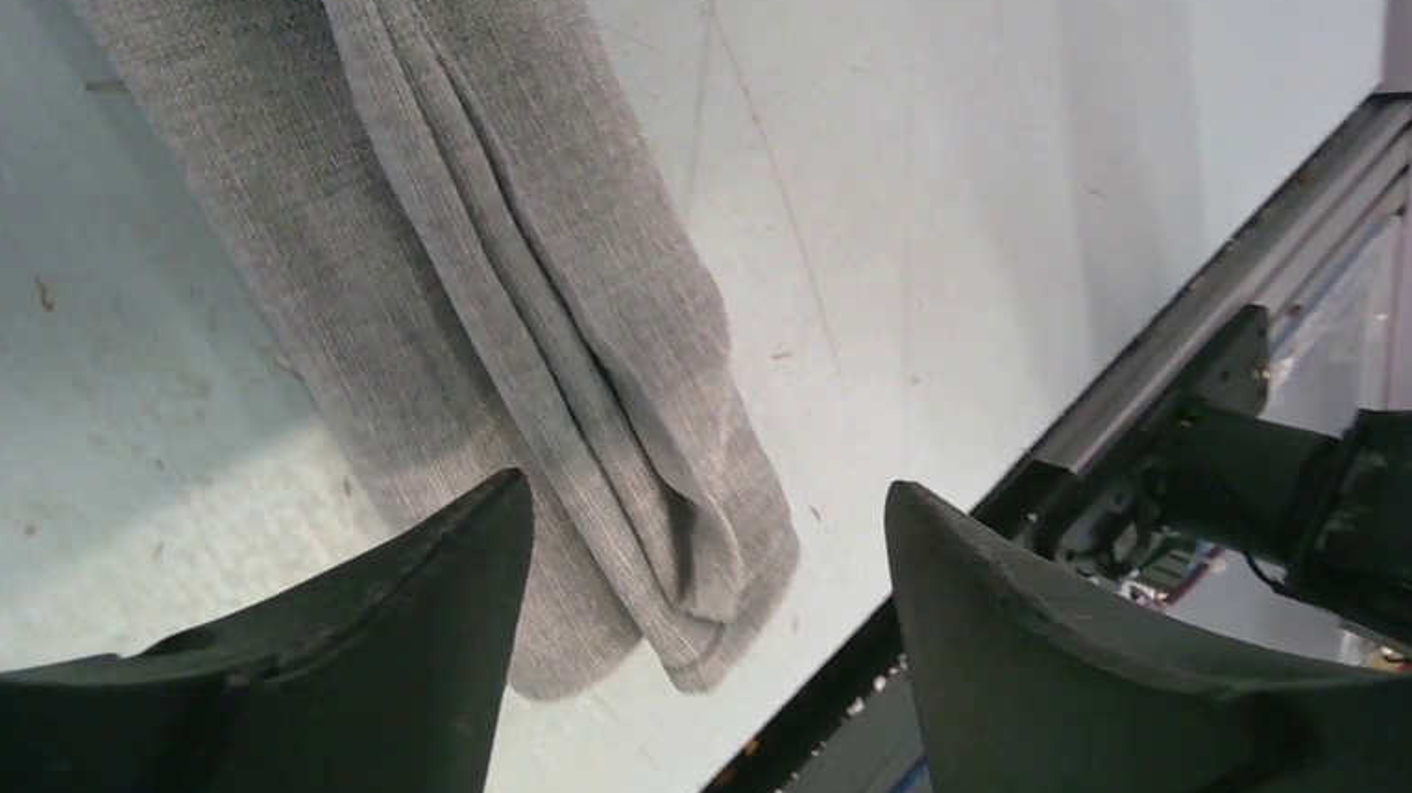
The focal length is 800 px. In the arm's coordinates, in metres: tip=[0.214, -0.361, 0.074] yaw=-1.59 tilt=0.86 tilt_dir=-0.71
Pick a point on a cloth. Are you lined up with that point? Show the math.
Cloth: at (377, 95)
Going straight down, the gripper lands at: (592, 443)
Offset right in the picture: about -0.038 m
Offset up in the picture: about 0.073 m
Picture right, in the arm's axes = (cos(yaw), sin(yaw)) = (cos(-1.59), sin(-1.59)) = (-0.019, -1.000)
Picture up, in the arm's axes = (-sin(yaw), cos(yaw)) = (1.000, -0.019)
Move = offset right * picture right + offset up * picture up = -0.038 * (-0.019, -1.000) + 0.073 * (1.000, -0.019) = (0.074, 0.037) m
New position = tip + move = (0.214, -0.361) + (0.074, 0.037) = (0.288, -0.324) m
Length of the move = sqrt(0.074^2 + 0.037^2) = 0.083 m
Lined up (within 0.02 m)? 0.083 >= 0.02, so no
